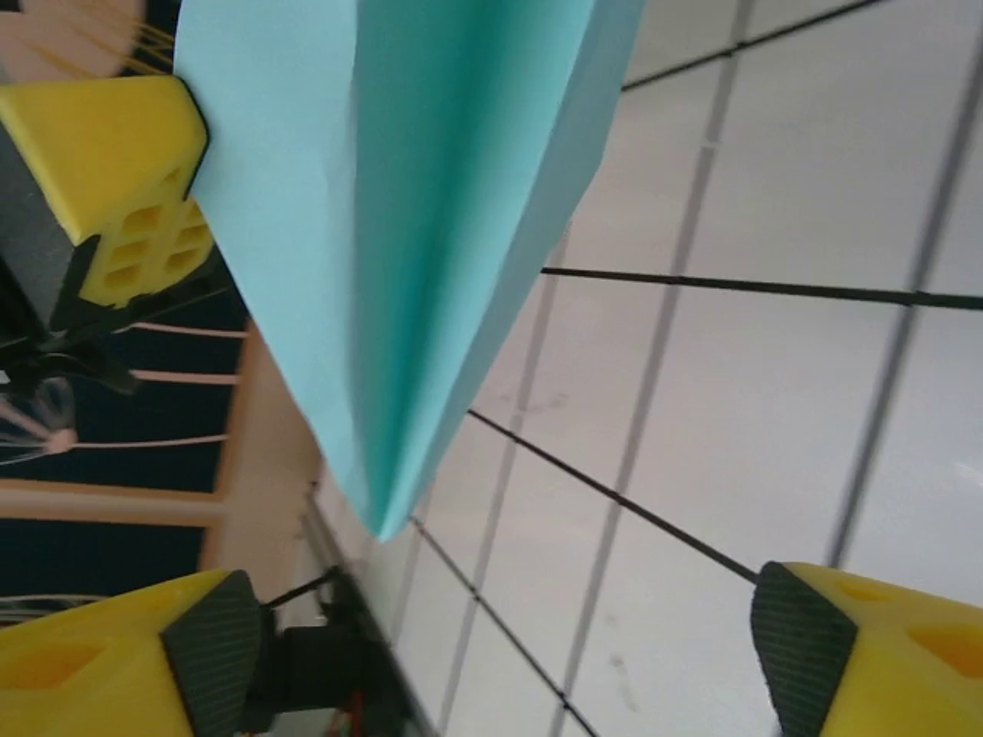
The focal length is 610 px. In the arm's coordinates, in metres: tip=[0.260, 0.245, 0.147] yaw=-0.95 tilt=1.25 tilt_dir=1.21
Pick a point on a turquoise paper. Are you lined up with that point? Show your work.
Turquoise paper: pixel (441, 218)
Going straight down, the gripper lands at: (961, 617)
Offset right in the picture: about -0.013 m
Offset up in the picture: about 0.080 m
Picture right, in the arm's axes = (cos(yaw), sin(yaw)) = (cos(-0.95), sin(-0.95)) = (0.582, -0.813)
Picture up, in the arm's axes = (-sin(yaw), cos(yaw)) = (0.813, 0.582)
Move = offset right * picture right + offset up * picture up = -0.013 * (0.582, -0.813) + 0.080 * (0.813, 0.582) = (0.057, 0.057) m
Target = tip + move = (0.260, 0.245) + (0.057, 0.057) = (0.317, 0.302) m
Distance to move = sqrt(0.057^2 + 0.057^2) = 0.081 m
Lined up (within 0.02 m)? 0.081 >= 0.02, so no
